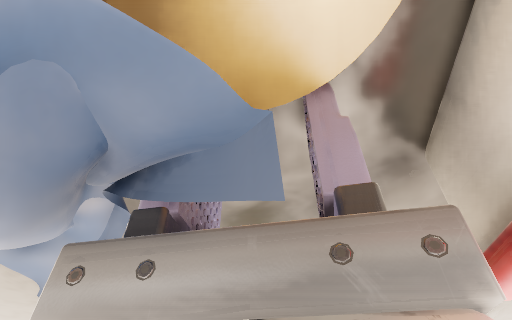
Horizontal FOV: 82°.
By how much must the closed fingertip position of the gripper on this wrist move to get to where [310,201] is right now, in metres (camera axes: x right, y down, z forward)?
(0.031, 0.039, 0.045)

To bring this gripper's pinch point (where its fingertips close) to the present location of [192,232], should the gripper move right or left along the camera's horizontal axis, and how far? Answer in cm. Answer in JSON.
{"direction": "left", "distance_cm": 1.7}

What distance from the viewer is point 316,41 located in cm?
9.3

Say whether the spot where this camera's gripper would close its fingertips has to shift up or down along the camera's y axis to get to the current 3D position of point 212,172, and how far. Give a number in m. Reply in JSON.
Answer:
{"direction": "down", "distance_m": 0.017}

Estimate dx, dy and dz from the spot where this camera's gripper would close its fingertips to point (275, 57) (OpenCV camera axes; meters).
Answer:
(0.005, -0.019, -0.033)

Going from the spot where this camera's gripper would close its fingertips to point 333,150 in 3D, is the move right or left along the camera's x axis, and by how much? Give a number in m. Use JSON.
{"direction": "right", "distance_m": 0.021}

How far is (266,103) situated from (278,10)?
3.4 centimetres

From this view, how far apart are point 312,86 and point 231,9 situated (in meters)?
0.04

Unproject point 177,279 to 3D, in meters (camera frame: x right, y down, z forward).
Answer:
(-0.017, 0.026, 0.064)

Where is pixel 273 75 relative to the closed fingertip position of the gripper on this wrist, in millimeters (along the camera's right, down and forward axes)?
(4, -15, -28)

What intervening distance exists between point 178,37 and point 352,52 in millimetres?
55

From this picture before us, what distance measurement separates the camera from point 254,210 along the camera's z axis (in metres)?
0.18

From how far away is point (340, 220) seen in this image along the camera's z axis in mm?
65

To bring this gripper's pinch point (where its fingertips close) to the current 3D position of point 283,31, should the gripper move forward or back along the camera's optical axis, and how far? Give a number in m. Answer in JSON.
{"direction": "back", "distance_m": 0.040}

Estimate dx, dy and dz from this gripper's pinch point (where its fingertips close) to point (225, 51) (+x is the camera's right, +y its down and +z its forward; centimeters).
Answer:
(-1.1, -2.1, -3.5)

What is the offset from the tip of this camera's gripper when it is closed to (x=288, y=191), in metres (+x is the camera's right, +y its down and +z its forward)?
(0.017, 0.032, 0.038)

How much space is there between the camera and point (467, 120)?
0.329 ft

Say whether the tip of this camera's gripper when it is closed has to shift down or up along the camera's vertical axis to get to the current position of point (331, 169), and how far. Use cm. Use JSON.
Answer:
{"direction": "down", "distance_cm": 1.7}

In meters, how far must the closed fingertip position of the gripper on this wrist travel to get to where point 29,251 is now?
0.15

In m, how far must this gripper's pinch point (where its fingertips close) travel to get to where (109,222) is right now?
0.09
